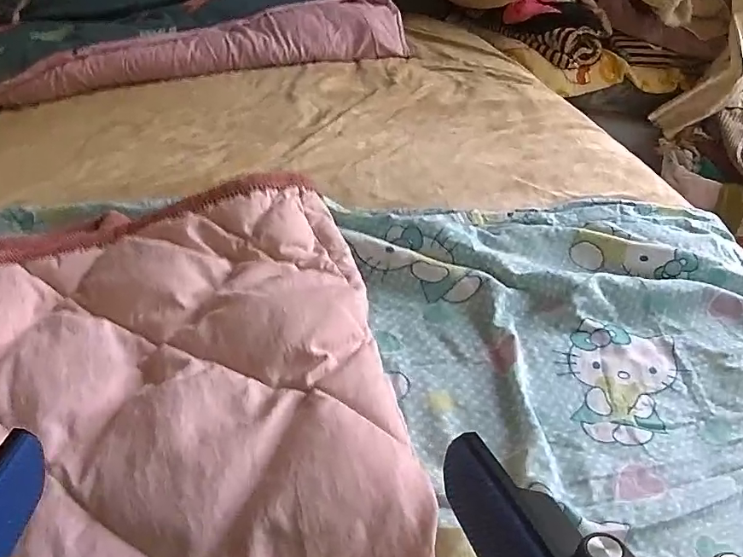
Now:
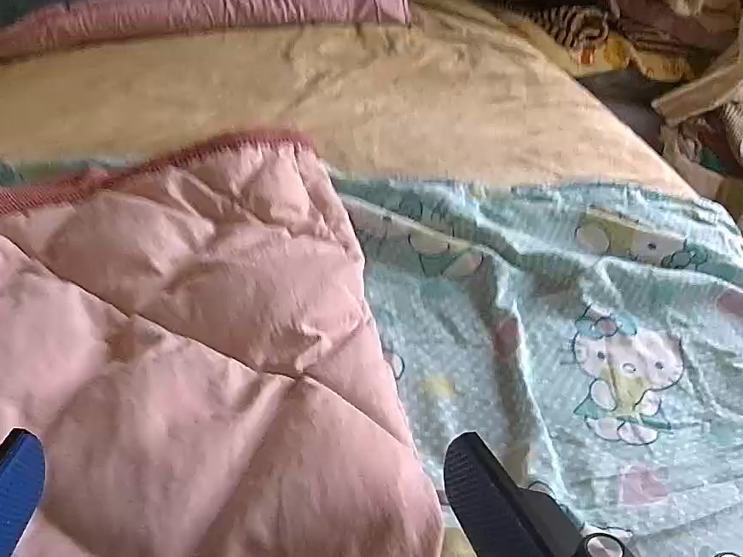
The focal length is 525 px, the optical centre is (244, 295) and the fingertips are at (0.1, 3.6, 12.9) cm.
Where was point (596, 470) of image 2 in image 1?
[593, 470]
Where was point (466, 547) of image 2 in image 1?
[467, 545]
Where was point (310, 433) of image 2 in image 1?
[321, 435]
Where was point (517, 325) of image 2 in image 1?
[514, 342]
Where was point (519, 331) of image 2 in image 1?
[517, 347]
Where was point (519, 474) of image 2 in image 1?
[519, 476]
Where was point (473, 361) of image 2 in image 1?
[473, 377]
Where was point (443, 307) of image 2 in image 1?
[444, 329]
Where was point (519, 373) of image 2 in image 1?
[518, 385]
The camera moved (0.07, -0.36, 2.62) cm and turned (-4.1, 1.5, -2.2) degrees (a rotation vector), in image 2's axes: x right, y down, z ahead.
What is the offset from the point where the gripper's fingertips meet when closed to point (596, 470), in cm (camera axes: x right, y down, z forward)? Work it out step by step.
Same point in image 1: (593, 470)
Lens distortion: large, but it mostly cancels out here
Corrected for the turn = (593, 470) rotated by (4.1, -1.5, 2.2) degrees = (560, 439)
Shift in x = 560 − 596 = -36 px
Pixels from centre = 560 − 244 = 316 px
Depth = (focal length × move right − pixels from centre × move ahead) / shift = (525 × 0.07 − 316 × 2.62) / (-36) = (36.75 − 827.92) / (-36) = -791.17 / (-36) = 22.0 cm
Right of the camera ≈ 18.6 cm
Down from the camera ≈ 9.3 cm
From the fingertips = (right, down, depth) − fingertips = (18.6, 9.3, 22.0) − (0.1, 3.6, 12.9) = (18.5, 5.7, 9.1) cm
Between the fingers? no
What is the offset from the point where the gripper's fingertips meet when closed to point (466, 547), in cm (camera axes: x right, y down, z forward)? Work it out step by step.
Same point in image 1: (467, 545)
Lens distortion: too large to triangulate
Estimated depth ≈ 19.5 cm
Right of the camera ≈ 9.7 cm
Down from the camera ≈ 11.0 cm
From the fingertips = (right, down, depth) − fingertips = (9.7, 11.0, 19.5) − (0.1, 3.6, 12.9) = (9.6, 7.4, 6.6) cm
Between the fingers? no
